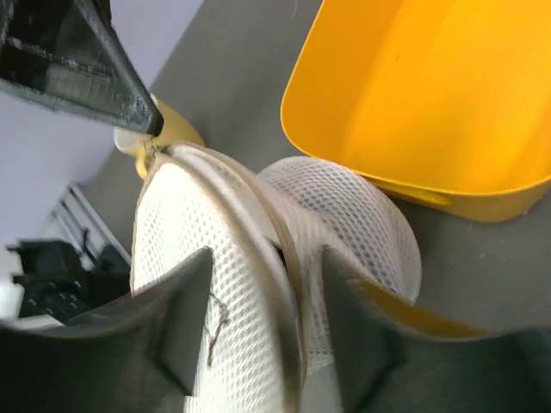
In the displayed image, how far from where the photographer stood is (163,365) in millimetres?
84

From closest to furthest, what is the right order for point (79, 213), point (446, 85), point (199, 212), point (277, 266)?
point (277, 266), point (199, 212), point (446, 85), point (79, 213)

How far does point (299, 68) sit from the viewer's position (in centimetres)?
30.0

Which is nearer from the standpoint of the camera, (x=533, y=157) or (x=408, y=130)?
(x=533, y=157)

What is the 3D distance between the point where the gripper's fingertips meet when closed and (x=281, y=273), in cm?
2.0

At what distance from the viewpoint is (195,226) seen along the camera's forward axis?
0.513 ft

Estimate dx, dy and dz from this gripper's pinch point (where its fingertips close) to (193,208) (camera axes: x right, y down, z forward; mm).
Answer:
(-35, -20, 9)

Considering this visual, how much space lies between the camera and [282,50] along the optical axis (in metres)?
0.471

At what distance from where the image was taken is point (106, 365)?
0.056 metres

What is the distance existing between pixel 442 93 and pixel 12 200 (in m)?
0.706

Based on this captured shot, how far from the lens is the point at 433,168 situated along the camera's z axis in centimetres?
31.8

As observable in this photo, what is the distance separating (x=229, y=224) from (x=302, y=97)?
0.211 m

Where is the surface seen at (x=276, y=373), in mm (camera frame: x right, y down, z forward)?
(1, 63, 128)

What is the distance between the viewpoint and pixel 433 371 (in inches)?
1.99

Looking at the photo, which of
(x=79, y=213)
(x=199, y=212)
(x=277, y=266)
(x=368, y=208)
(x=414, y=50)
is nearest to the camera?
(x=277, y=266)

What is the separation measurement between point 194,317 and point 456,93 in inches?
12.99

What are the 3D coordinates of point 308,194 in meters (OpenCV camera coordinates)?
(0.019, -0.009, 0.192)

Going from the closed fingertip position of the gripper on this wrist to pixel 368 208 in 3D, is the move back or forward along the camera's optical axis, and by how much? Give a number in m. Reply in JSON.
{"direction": "forward", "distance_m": 0.041}

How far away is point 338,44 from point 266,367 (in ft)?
1.005

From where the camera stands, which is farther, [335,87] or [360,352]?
[335,87]

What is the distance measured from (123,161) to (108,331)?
598 millimetres

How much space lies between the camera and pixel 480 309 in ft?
0.886

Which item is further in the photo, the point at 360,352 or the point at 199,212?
the point at 199,212

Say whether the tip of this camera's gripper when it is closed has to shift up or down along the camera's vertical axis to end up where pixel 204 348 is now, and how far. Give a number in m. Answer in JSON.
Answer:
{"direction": "down", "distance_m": 0.042}

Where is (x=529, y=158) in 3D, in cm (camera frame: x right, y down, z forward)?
(21.1, -4.2, 27.8)

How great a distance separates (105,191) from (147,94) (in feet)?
1.569

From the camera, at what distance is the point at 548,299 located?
25.0 cm
